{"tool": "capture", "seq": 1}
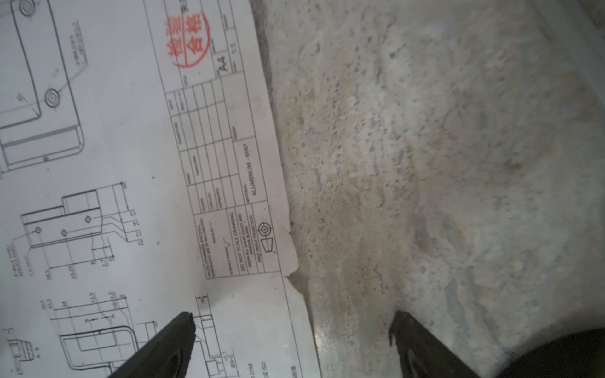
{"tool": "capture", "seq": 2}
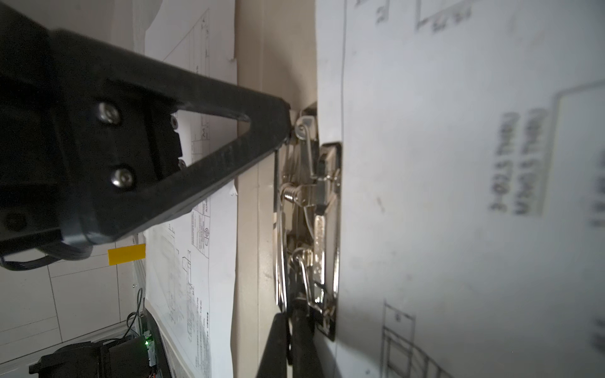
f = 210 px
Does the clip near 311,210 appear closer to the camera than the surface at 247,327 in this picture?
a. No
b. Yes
b
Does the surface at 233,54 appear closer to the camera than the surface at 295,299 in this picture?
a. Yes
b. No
b
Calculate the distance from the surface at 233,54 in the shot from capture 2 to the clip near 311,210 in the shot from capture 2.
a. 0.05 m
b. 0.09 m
b
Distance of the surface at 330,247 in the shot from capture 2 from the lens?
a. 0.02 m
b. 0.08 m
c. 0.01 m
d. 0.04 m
b
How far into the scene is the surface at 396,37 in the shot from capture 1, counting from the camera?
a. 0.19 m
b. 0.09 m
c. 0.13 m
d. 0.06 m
b
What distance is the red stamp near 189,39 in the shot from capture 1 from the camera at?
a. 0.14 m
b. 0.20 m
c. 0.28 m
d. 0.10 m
d
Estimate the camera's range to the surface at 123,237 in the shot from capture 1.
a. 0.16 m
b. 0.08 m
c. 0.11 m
c
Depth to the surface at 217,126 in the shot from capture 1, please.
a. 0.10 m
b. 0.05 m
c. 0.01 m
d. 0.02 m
a
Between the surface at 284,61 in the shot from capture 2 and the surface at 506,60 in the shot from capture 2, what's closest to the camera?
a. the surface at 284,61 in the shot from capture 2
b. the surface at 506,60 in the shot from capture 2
b
